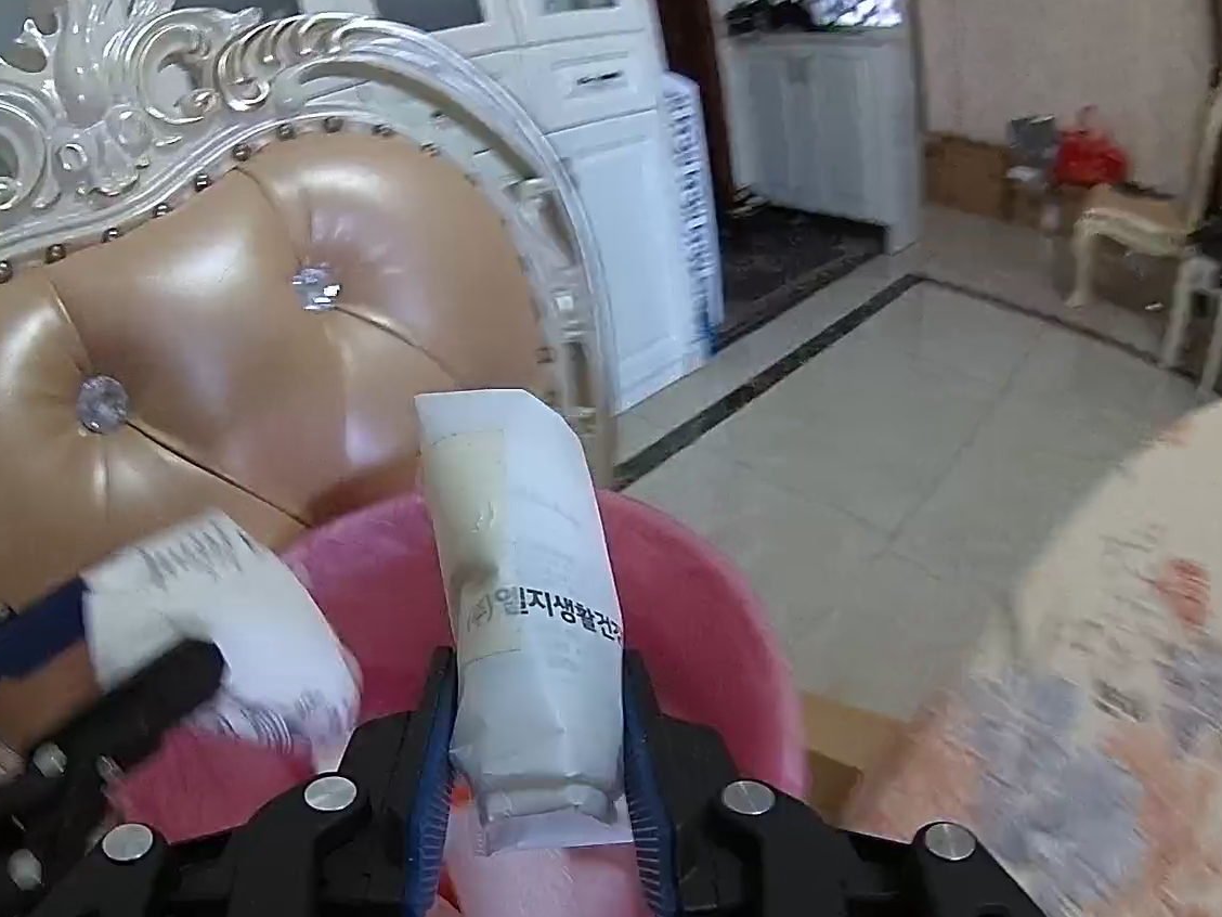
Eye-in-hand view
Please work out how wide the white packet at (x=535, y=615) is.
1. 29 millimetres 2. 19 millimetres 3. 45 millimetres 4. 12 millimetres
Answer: 1
